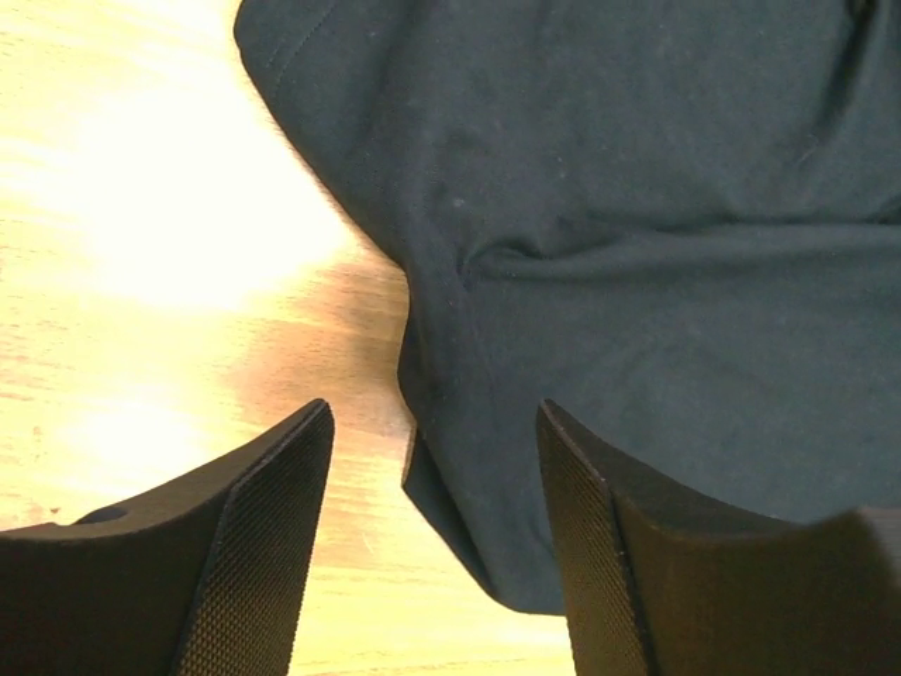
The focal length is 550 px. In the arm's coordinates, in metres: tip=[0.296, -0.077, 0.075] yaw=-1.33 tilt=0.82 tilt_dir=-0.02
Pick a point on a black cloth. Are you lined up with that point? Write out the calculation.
Black cloth: at (634, 203)
Spot straight below the gripper: (395, 371)
Gap right in the image ≈ 0.101 m
Gap up in the image ≈ 0.066 m
Image right, in the arm's axes = (cos(yaw), sin(yaw)) = (cos(-1.33), sin(-1.33)) = (0.238, -0.971)
Image up, in the arm's axes = (-sin(yaw), cos(yaw)) = (0.971, 0.238)
Move = gap right · image right + gap up · image up = 0.101 · (0.238, -0.971) + 0.066 · (0.971, 0.238) = (0.088, -0.082) m
Goal = tip + move = (0.296, -0.077) + (0.088, -0.082) = (0.384, -0.159) m
Length of the move = √(0.088² + (-0.082)²) = 0.120 m
Lined up (within 0.02 m)? 0.120 ≥ 0.02, so no
